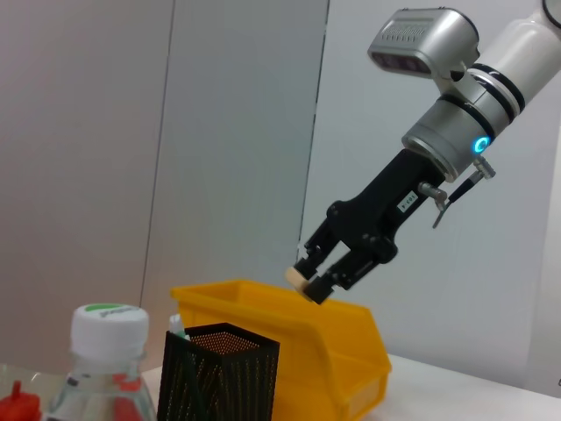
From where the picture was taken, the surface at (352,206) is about 46.0 centimetres away.
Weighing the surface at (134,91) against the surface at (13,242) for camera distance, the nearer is the surface at (13,242).
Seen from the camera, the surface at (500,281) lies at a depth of 84.4 centimetres.
